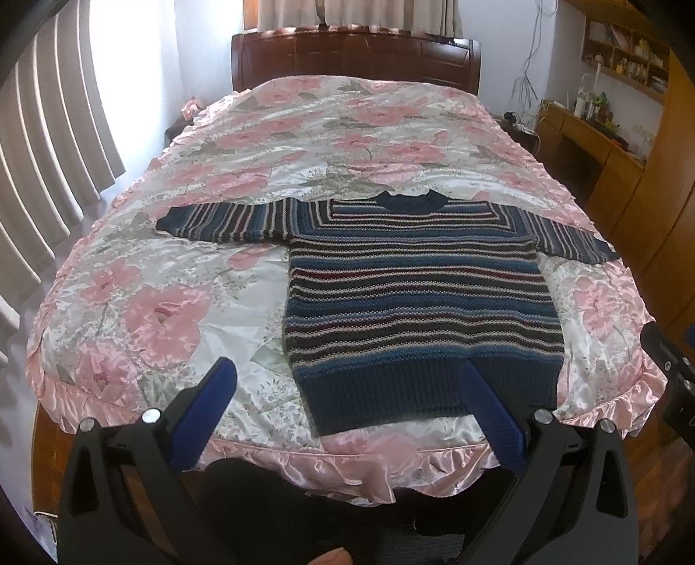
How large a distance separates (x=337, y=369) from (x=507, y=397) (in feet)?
1.015

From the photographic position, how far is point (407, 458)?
30.4 centimetres

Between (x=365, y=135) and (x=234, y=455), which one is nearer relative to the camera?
(x=234, y=455)

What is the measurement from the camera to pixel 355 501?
0.345 meters

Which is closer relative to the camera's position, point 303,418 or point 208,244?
point 303,418

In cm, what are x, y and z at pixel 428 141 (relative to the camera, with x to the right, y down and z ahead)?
(32.2, -56.2, 93.5)

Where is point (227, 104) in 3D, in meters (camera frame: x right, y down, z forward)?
(-0.711, -1.064, 1.231)

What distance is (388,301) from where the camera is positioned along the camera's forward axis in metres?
0.442

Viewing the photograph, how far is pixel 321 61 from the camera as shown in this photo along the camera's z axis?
1395 mm

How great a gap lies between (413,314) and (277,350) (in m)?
0.218

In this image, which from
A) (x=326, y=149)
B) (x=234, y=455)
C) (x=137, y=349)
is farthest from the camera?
(x=326, y=149)

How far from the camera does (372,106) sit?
119.7cm

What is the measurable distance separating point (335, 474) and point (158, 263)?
1.774ft

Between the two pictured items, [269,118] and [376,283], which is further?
[269,118]

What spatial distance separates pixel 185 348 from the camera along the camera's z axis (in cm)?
37.3

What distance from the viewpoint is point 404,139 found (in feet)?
3.106

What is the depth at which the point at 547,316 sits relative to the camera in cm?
40.3

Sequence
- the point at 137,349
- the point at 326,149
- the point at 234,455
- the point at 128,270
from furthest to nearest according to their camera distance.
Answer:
the point at 326,149, the point at 128,270, the point at 137,349, the point at 234,455

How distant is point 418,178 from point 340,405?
665 millimetres

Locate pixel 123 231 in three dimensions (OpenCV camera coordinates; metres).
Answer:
(-0.634, -0.147, 0.557)

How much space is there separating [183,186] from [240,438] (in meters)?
0.768

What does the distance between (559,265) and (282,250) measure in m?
0.627

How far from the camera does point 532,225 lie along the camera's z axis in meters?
0.571
